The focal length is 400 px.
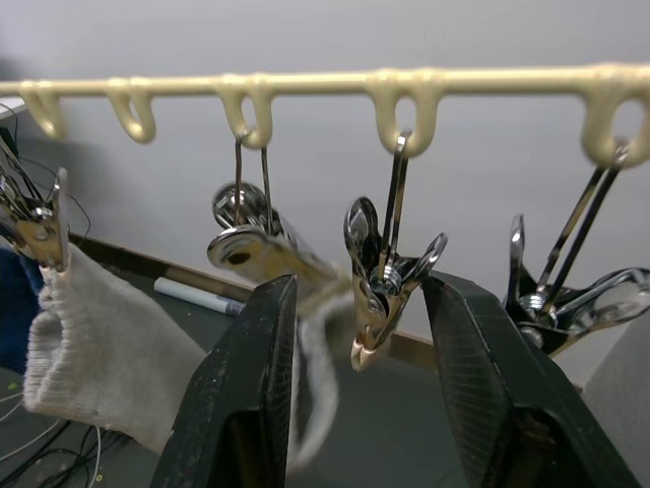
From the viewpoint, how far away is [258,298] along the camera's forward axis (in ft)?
0.281

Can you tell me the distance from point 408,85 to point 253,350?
0.081 meters

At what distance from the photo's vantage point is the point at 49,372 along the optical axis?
6.69 inches

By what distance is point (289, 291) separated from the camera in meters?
0.090

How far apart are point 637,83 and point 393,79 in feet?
0.189

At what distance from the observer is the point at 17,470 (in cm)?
83.6

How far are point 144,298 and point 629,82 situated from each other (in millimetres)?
218

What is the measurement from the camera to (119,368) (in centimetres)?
19.8

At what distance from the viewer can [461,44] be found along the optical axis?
0.651 metres

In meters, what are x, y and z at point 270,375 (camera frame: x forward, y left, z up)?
(0.066, 0.009, -0.022)

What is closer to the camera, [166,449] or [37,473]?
[166,449]

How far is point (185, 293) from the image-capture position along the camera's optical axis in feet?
3.777

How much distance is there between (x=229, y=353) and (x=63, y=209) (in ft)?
0.476

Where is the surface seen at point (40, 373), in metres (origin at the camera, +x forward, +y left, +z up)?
(0.173, 0.125, -0.058)

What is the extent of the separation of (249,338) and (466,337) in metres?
0.041

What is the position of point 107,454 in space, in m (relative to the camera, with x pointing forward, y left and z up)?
(0.855, 0.471, -0.465)

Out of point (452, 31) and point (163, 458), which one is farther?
point (452, 31)

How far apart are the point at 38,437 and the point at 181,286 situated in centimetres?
47.4

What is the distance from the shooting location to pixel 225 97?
0.454 feet

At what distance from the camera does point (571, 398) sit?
0.200ft
